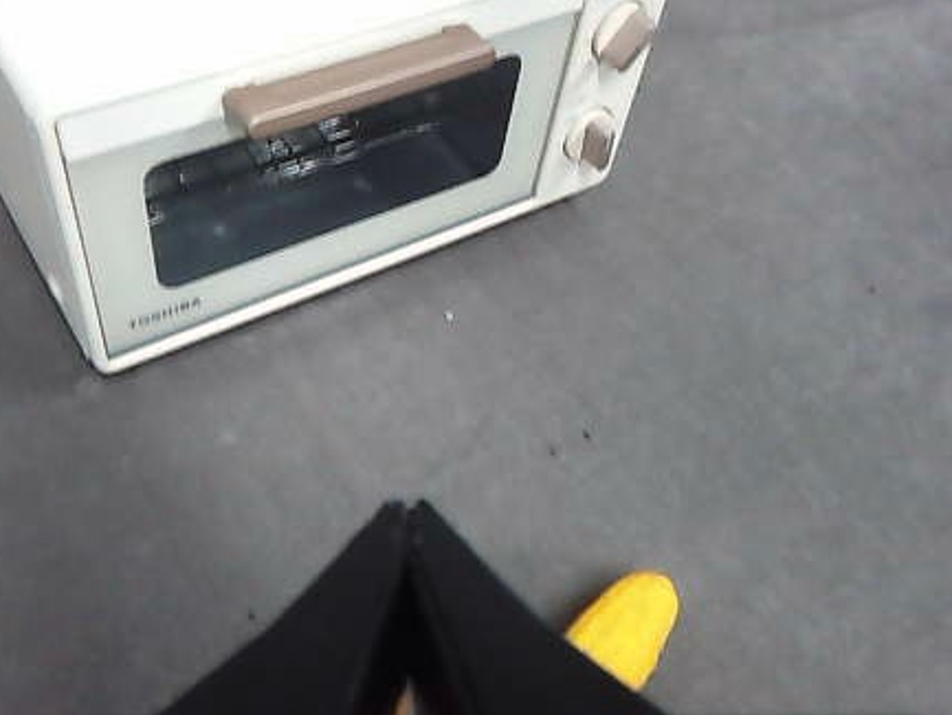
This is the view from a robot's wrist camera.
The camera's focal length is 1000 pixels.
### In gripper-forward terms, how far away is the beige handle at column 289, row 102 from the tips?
350 mm

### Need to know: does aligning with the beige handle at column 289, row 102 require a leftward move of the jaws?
Yes

